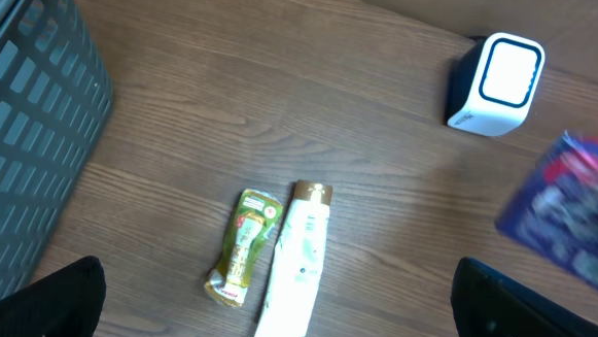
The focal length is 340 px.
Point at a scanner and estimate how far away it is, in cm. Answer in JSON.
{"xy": [499, 82], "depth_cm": 45.1}
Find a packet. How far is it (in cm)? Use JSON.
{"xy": [560, 208], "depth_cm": 31.1}
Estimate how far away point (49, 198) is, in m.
0.347
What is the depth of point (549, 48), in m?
0.526
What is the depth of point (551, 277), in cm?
47.6
